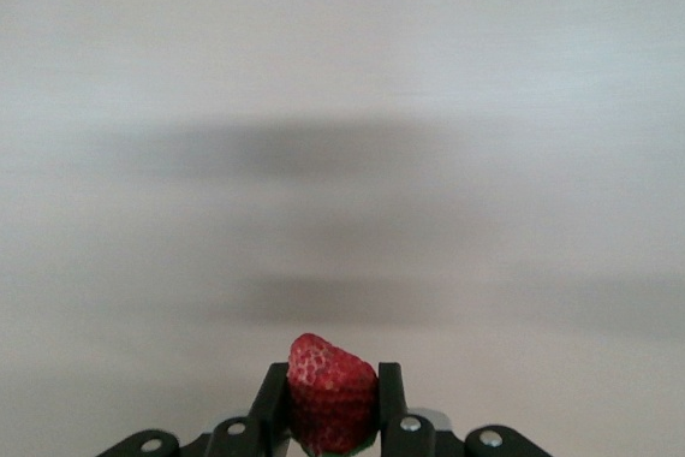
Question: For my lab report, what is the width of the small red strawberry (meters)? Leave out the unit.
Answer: 0.026

